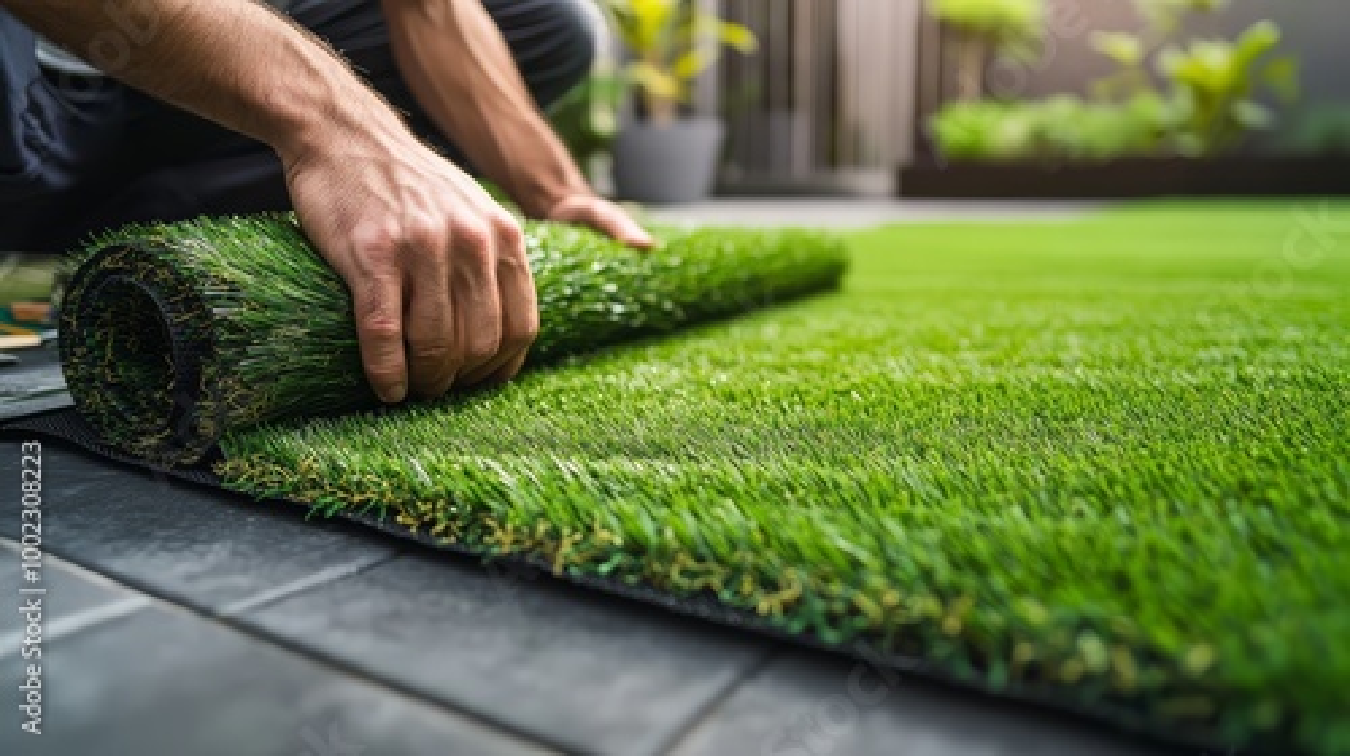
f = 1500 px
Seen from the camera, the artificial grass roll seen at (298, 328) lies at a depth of 859 mm.
